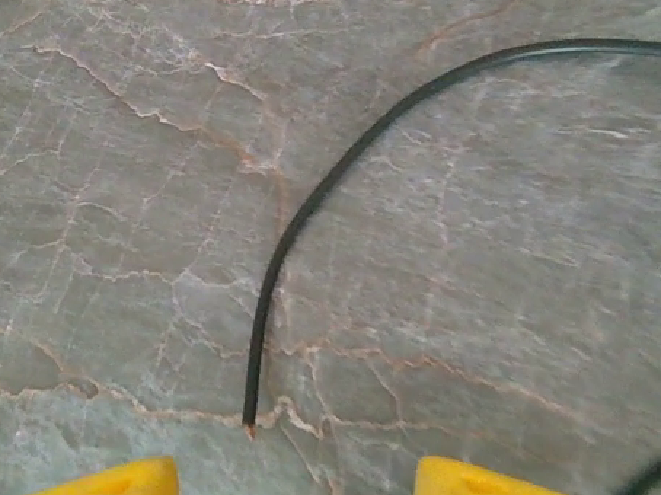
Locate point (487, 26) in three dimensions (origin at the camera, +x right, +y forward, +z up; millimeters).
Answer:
(41, 156, 59)

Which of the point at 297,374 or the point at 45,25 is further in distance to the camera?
the point at 45,25

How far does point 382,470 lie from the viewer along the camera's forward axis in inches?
5.28

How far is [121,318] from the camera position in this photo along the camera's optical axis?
0.158 meters

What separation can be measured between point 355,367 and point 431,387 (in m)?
0.019

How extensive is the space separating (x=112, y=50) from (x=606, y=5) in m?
0.144

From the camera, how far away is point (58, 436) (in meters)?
0.153

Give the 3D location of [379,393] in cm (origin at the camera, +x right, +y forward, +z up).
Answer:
(1.2, 13.9, -3.6)

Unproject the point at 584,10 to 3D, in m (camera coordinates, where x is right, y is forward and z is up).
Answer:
(0.065, 0.152, 0.061)

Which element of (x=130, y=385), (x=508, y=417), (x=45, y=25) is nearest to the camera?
(x=508, y=417)

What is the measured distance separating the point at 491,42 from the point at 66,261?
0.135 meters

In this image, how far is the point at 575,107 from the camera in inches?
5.76

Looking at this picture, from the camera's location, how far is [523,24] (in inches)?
6.09

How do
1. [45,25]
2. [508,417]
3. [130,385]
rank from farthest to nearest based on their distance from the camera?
[45,25]
[130,385]
[508,417]

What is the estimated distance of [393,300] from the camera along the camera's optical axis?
0.144 meters

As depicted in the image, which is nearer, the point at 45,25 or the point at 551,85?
the point at 551,85

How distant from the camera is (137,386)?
15.2 cm

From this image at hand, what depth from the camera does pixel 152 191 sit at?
166mm

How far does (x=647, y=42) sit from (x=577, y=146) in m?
0.031

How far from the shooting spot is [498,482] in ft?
0.263

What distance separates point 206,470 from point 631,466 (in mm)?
99

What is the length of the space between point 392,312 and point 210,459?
0.197 ft

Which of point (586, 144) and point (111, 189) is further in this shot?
point (111, 189)
